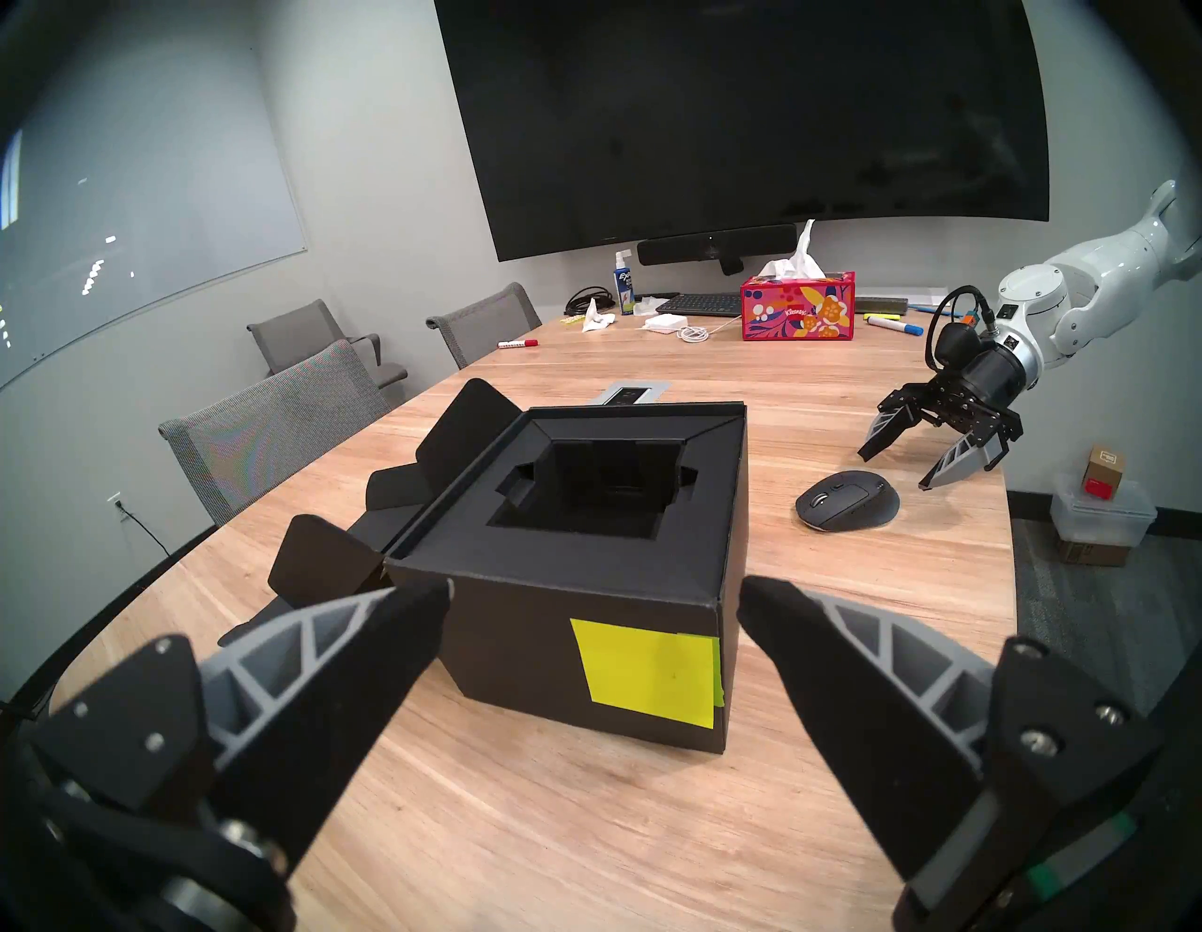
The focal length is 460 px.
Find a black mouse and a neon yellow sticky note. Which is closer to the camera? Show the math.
Black mouse: pixel (853, 500), depth ≈ 42.9 cm
Neon yellow sticky note: pixel (661, 674), depth ≈ 24.5 cm
Depths: 24.5 < 42.9
Closer to the camera: neon yellow sticky note
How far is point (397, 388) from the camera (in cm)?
247.8
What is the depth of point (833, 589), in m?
0.384
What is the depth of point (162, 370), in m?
1.773
